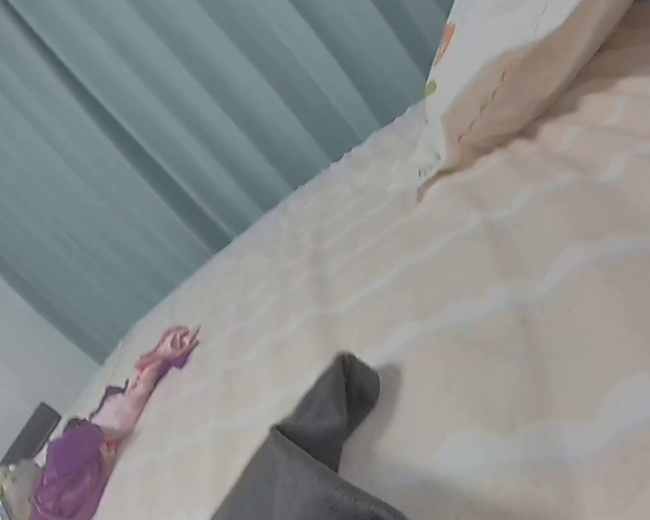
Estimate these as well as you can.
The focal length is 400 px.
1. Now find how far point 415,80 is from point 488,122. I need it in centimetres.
Somewhere around 105.5 cm.
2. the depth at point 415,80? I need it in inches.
The camera is 48.7 in from point 415,80.
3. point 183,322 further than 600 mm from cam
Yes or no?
yes
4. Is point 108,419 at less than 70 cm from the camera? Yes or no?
yes
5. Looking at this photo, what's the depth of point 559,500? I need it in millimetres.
About 79 mm from the camera.
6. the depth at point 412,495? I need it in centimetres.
11.3 cm, roughly.
